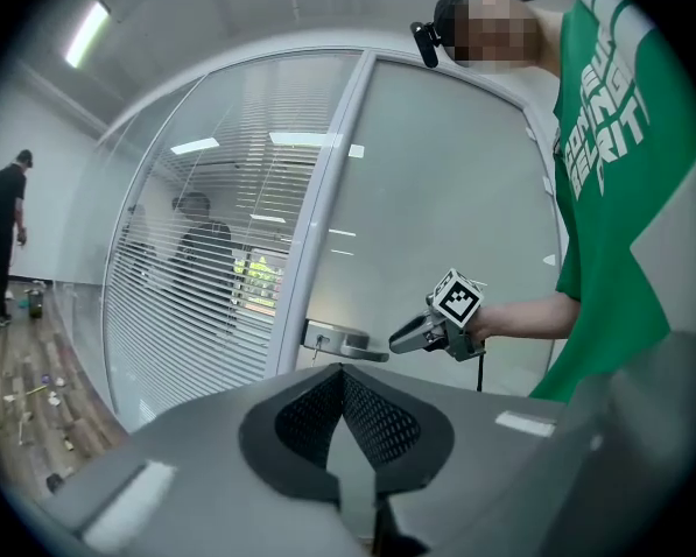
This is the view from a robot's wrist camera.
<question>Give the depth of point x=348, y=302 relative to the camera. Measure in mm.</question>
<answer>443 millimetres</answer>
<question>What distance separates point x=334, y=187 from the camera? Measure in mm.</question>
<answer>444 millimetres</answer>
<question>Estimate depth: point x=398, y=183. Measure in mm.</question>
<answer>469 millimetres</answer>
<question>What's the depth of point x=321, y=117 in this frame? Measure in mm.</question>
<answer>474 millimetres</answer>
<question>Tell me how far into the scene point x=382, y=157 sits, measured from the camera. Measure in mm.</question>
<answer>480 millimetres</answer>
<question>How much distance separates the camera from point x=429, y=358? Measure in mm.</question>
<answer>416 millimetres</answer>
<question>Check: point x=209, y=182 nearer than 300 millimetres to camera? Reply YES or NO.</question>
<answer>NO</answer>
